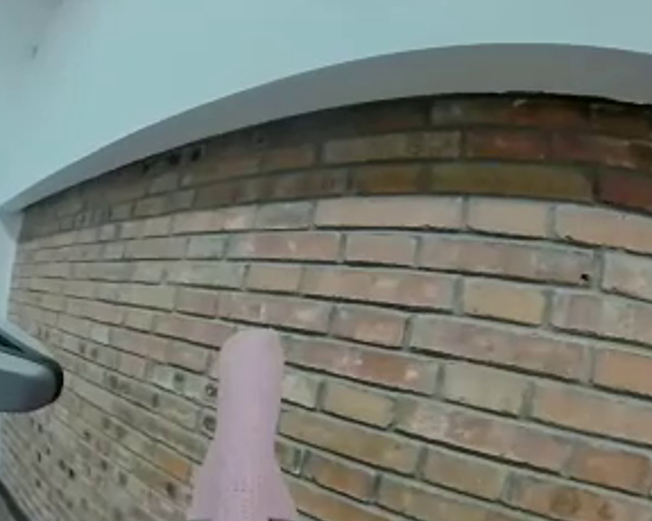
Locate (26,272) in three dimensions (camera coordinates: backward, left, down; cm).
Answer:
(-115.3, 129.0, -2.3)

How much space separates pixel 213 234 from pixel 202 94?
0.272 meters

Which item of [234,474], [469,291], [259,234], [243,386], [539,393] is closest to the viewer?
[234,474]

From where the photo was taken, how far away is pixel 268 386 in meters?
0.115

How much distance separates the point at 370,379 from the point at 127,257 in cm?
69.6

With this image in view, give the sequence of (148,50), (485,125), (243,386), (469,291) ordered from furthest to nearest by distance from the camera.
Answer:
(148,50) → (485,125) → (469,291) → (243,386)

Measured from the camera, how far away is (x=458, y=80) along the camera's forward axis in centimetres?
48.6

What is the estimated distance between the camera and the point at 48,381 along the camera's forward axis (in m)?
0.122

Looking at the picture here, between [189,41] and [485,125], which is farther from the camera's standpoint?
[189,41]

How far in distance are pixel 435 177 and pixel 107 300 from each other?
836 mm

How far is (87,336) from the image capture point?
2.692 feet

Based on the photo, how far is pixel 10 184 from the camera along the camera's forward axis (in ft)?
3.597

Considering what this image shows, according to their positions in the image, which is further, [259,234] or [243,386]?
[259,234]

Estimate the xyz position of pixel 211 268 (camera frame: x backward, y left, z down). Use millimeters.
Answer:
(-674, 230, 10)

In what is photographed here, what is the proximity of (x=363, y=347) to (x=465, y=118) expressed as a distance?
390 mm

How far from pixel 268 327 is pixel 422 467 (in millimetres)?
338

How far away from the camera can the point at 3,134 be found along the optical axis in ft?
4.202

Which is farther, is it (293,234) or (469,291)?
(293,234)

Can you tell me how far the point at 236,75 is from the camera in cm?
57.0

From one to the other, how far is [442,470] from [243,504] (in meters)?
0.440

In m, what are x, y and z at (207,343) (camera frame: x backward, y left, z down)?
(-0.627, 0.231, 0.157)

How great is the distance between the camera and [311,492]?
463 millimetres

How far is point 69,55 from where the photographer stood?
3.607 feet
